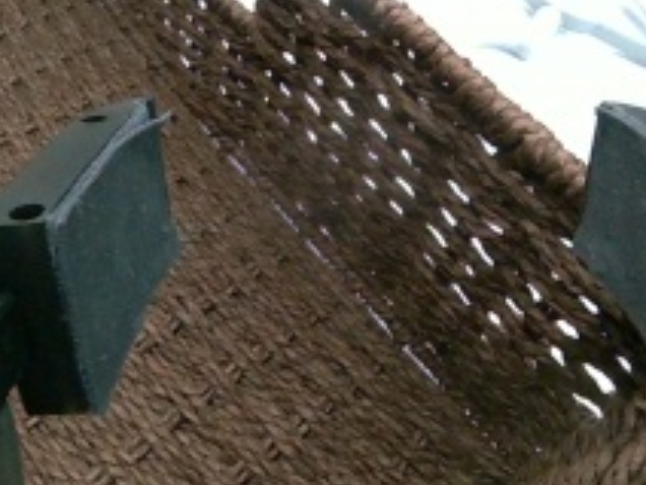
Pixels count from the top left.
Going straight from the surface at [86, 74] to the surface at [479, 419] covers 20.6 cm.
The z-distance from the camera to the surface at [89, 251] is 8.5 cm.
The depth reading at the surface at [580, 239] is 11.7 cm.
